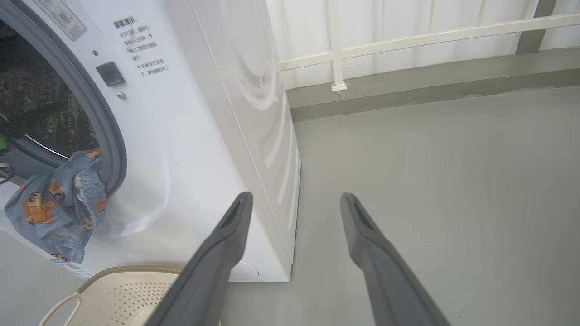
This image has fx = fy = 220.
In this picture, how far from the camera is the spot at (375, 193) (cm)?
57.7 centimeters

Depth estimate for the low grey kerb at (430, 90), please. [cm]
83.9 centimeters

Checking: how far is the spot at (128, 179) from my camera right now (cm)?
31.4 centimeters

